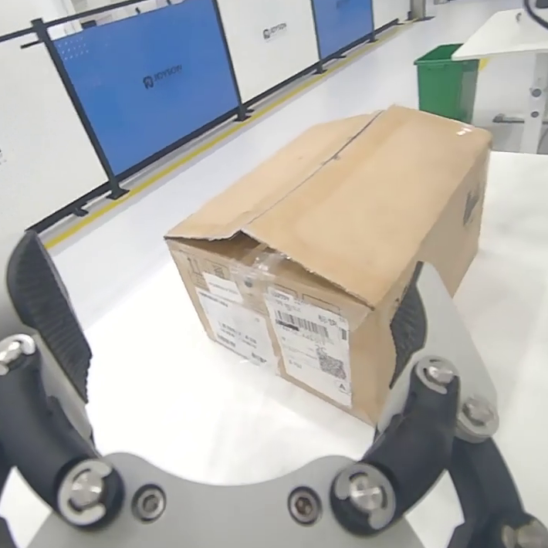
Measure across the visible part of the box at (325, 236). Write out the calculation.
True size ≈ 34.8 cm
Edge pixels: (255, 363), (397, 106)
Apparent size = √((397 − 255)² + (363 − 106)²) = 294 px
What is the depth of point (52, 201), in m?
2.430
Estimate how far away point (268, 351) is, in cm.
38.0
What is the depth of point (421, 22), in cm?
472.8
